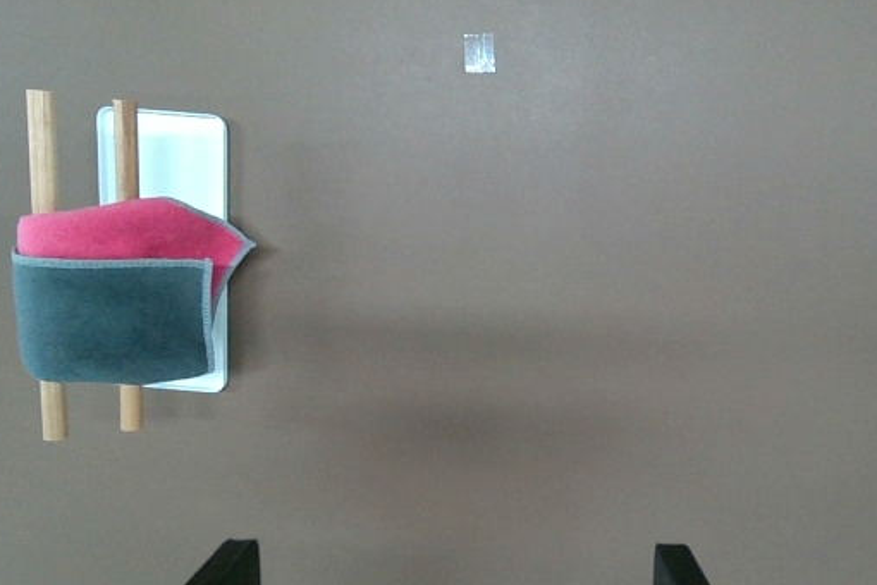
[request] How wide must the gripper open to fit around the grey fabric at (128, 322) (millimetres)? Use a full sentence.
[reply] The grey fabric at (128, 322) is approximately 85 mm in width.
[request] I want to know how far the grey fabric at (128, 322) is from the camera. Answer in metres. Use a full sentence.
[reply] The grey fabric at (128, 322) has a depth from the camera of 0.467 m.
